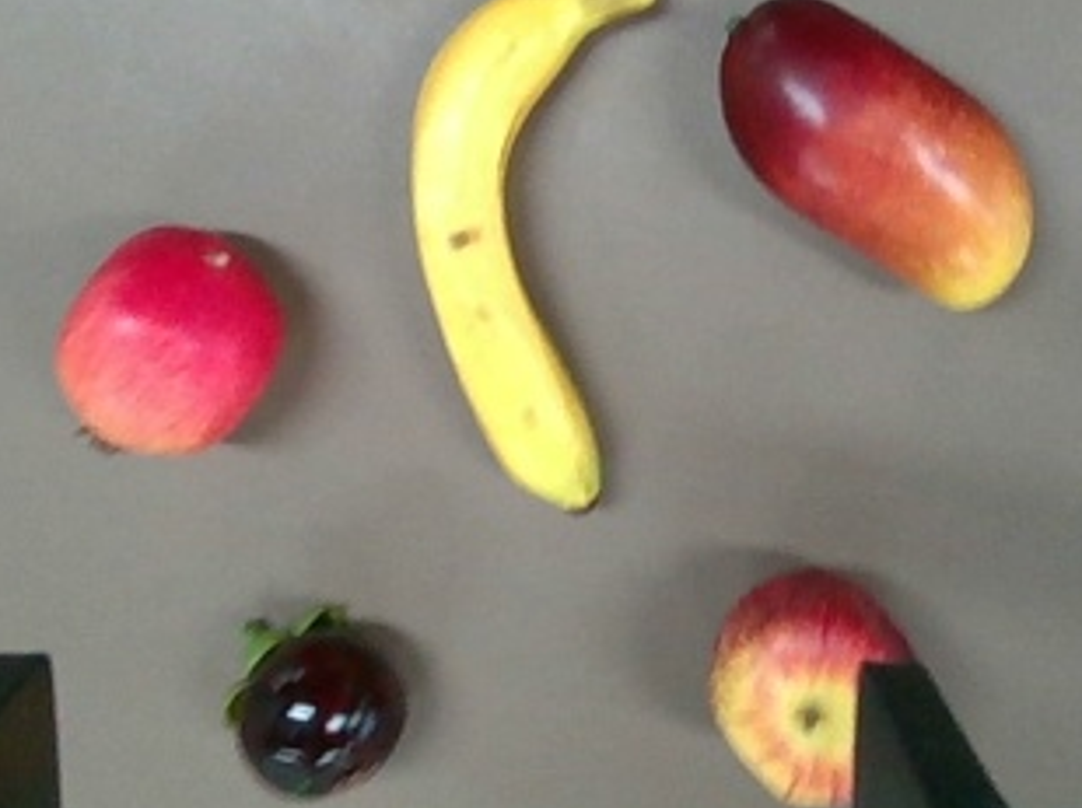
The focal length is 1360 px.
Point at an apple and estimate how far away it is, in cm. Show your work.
Pixel: (800, 683)
Edges: (757, 779), (845, 577)
Apparent size = √((845 - 757)² + (779 - 577)²) = 220 px
Actual size ≈ 7.2 cm
Depth = focal length · actual size / apparent size = 1360 · 7.2 / 220 = 44.5 cm
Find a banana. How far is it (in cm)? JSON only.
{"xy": [498, 243], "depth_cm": 46.6}
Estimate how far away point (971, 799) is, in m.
0.12
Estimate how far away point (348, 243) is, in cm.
51.0
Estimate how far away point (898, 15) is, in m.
0.47
